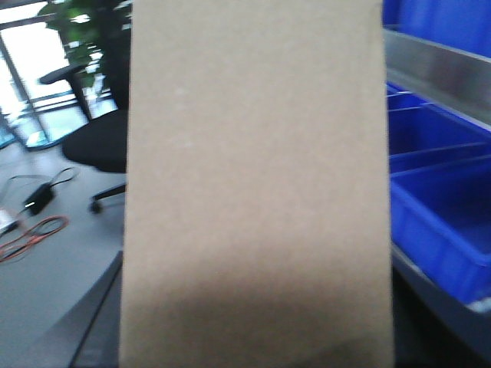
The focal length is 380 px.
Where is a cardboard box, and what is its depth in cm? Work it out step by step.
Location: (257, 176)
Edges: (127, 184), (388, 184)
Size in the image = 388 - 127 = 261 px
Physical size ~ 5.1 cm
Distance from the camera = focal length * physical size / size in the image = 380 * 5.1 / 261 = 7.4 cm
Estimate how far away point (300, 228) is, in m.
0.07
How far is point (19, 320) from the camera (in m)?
1.11
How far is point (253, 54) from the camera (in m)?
0.07
